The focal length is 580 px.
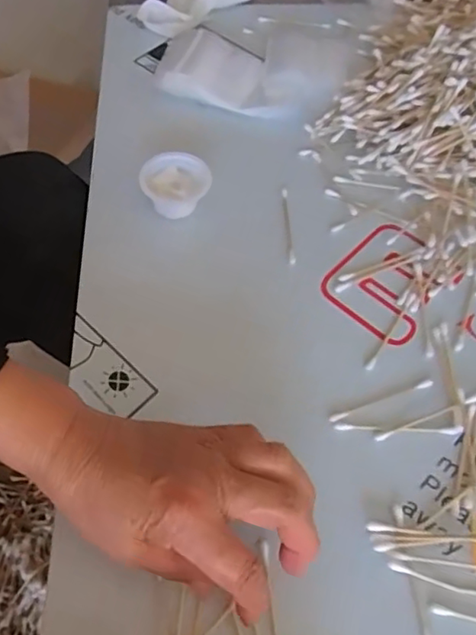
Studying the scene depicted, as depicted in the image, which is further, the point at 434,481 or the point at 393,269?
the point at 393,269

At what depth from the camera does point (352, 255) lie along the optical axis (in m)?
0.453

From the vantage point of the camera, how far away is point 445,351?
0.424 m

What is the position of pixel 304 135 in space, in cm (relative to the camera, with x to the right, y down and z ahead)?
(5.2, -15.7, 50.7)

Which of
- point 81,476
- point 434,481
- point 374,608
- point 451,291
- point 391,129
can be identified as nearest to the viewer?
point 81,476

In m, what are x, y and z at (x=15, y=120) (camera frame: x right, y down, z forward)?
(-0.387, -0.343, 0.936)

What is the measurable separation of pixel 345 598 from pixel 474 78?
0.378 meters

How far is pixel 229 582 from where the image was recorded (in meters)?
0.284

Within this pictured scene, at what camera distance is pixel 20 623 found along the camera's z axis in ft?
2.059

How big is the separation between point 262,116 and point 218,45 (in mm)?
109

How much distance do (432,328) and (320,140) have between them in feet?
0.610

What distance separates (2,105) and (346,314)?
800mm

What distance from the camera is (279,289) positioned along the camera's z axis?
43.9 centimetres

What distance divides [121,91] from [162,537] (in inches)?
16.95

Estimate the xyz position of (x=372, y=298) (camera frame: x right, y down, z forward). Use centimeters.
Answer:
(8.9, -1.6, 43.8)

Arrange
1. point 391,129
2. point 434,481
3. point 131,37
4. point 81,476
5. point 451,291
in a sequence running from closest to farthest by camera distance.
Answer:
point 81,476
point 434,481
point 451,291
point 391,129
point 131,37

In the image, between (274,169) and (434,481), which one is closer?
(434,481)

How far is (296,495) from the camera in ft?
0.991

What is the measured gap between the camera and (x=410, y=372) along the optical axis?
41.3 centimetres

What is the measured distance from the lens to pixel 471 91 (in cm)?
47.7

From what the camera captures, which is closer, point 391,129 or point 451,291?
point 451,291

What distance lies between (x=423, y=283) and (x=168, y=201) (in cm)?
19.2

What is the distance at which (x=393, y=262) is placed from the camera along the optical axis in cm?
45.4
